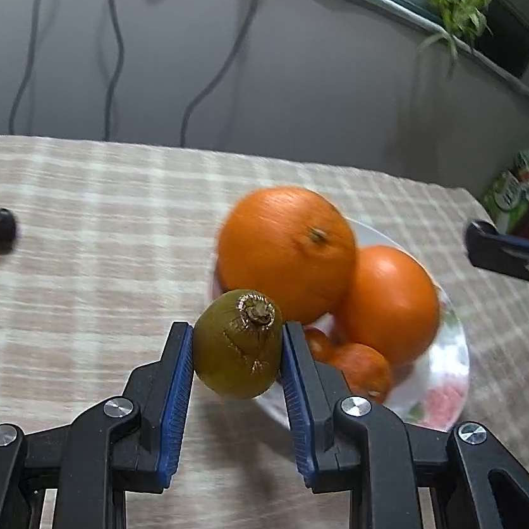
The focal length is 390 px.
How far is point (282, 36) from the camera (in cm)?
47.0
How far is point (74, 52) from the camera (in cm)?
41.7
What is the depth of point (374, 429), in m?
0.07
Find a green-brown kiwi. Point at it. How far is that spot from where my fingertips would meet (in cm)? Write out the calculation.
Where the fingertips would meet: pixel (236, 336), depth ≈ 13.1 cm
Green-brown kiwi: pixel (239, 344), depth ≈ 11.2 cm
Ahead = object depth − fingertip depth = 11.2 − 13.1 = -1.9 cm
Right of the fingertips ≈ 0.1 cm
Down from the fingertips ≈ -0.3 cm
Distance = √(ahead² + right² + down²) = √((-1.9)² + 0.1² + (-0.3)²) = 1.9 cm
